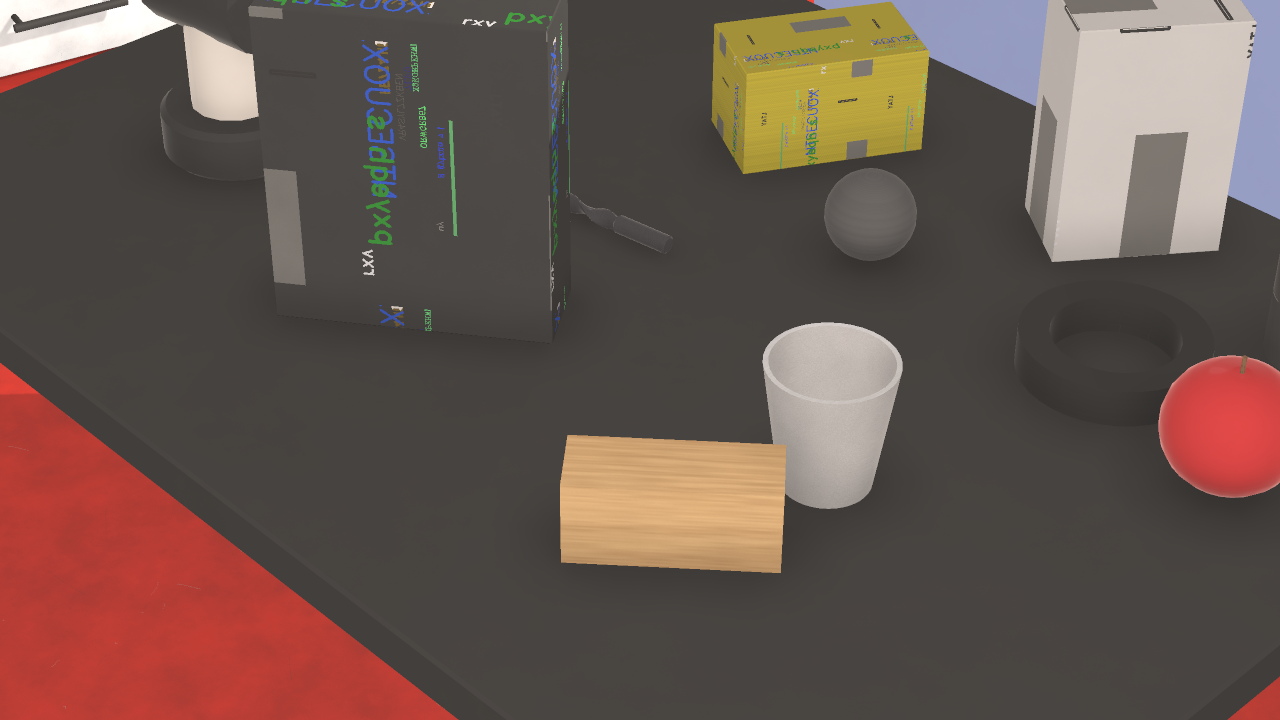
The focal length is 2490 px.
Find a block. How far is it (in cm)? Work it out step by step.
Location: (672, 503)
Edge pixels: (560, 498), (783, 509)
Size in the image = √((783 - 560)² + (509 - 498)²) = 223 px
Physical size ≈ 11.4 cm
Distance = focal length · physical size / size in the image = 2490 · 11.4 / 223 = 127.3 cm
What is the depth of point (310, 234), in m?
1.449
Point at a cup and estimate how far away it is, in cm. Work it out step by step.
Location: (827, 429)
Edge pixels: (796, 501), (842, 324)
Size in the image = √((842 - 796)² + (501 - 324)²) = 183 px
Physical size ≈ 9.9 cm
Distance = focal length · physical size / size in the image = 2490 · 9.9 / 183 = 134.7 cm
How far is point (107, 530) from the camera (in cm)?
236.7
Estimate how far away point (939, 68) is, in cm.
173.9
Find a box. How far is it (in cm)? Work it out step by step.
Location: (818, 87)
Edge pixels: (712, 100), (927, 73)
Size in the image = √((927 - 712)² + (100 - 73)²) = 217 px
Physical size ≈ 14.3 cm
Distance = focal length · physical size / size in the image = 2490 · 14.3 / 217 = 164.1 cm
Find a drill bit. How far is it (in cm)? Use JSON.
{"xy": [624, 226], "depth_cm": 155.3}
